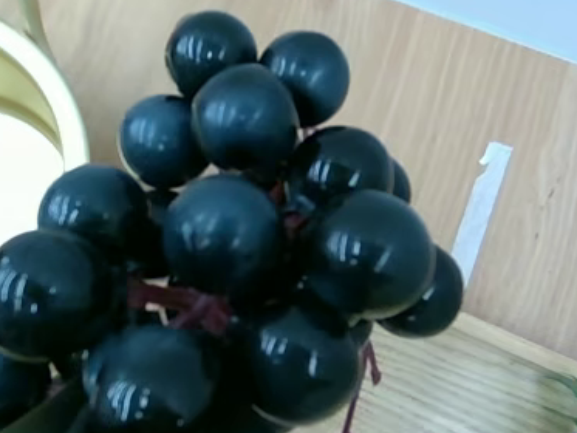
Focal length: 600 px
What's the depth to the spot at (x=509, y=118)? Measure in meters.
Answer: 0.318 meters
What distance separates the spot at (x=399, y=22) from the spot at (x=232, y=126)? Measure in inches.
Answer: 9.6 inches
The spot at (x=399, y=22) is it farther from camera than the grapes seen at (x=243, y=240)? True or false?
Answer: true
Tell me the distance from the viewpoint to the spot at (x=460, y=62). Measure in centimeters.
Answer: 32.4 centimeters
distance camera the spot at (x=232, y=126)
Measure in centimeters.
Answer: 11.2 centimeters
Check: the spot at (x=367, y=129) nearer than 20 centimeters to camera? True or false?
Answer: false
